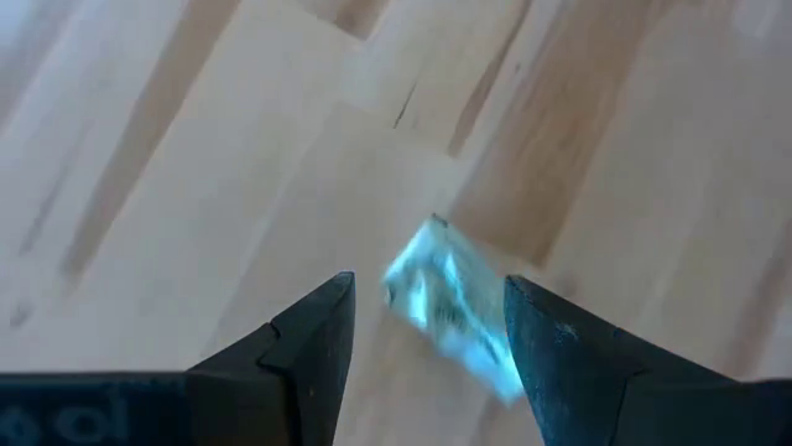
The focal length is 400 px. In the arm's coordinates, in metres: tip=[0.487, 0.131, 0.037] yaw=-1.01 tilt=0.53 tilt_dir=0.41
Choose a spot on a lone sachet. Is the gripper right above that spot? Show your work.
Lone sachet: at (452, 307)
Spot straight below the gripper: (424, 296)
Offset right in the image ≈ 0.010 m
Offset up in the image ≈ -0.004 m
Image right, in the arm's axes = (cos(yaw), sin(yaw)) = (cos(-1.01), sin(-1.01)) = (0.532, -0.847)
Image up, in the arm's axes = (-sin(yaw), cos(yaw)) = (0.847, 0.532)
Move = offset right × image right + offset up × image up = 0.010 × (0.532, -0.847) + (-0.004) × (0.847, 0.532) = (0.002, -0.011) m
Goal = tip + move = (0.487, 0.131) + (0.002, -0.011) = (0.489, 0.120) m
Length of the move = √(0.002² + (-0.011)²) = 0.011 m
Lined up (within 0.02 m)? 0.011 < 0.02, so yes
